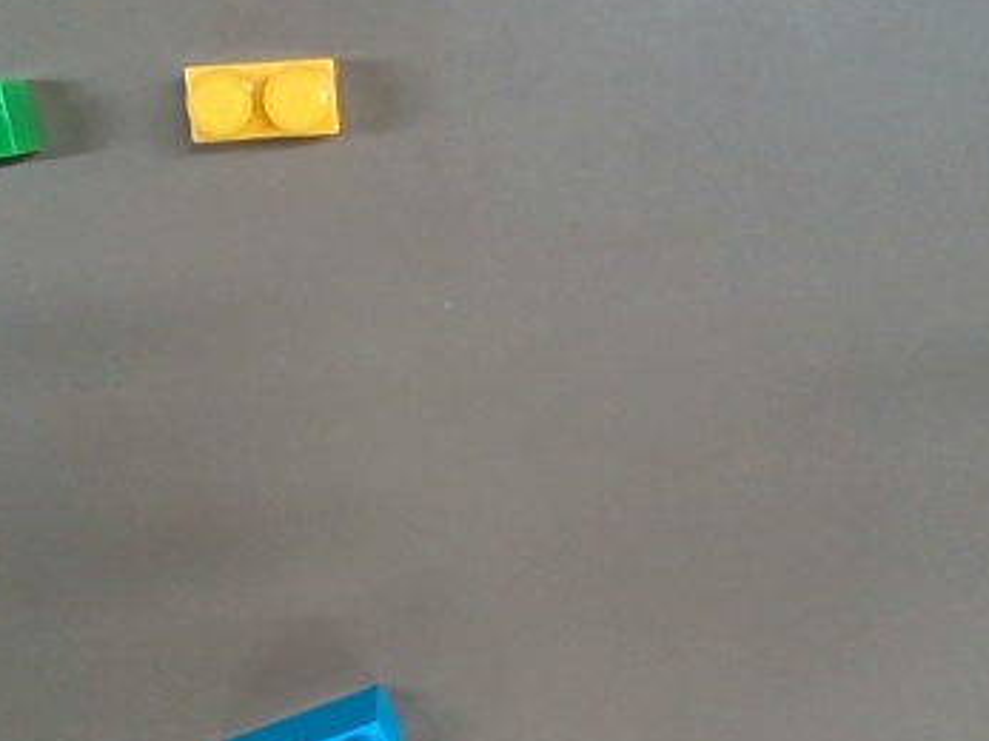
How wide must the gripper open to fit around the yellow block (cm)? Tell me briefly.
I'd estimate 3.1 cm.
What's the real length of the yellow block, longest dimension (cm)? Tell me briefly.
It comes to about 6.0 cm.
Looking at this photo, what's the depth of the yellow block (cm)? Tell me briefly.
Roughly 45.1 cm.
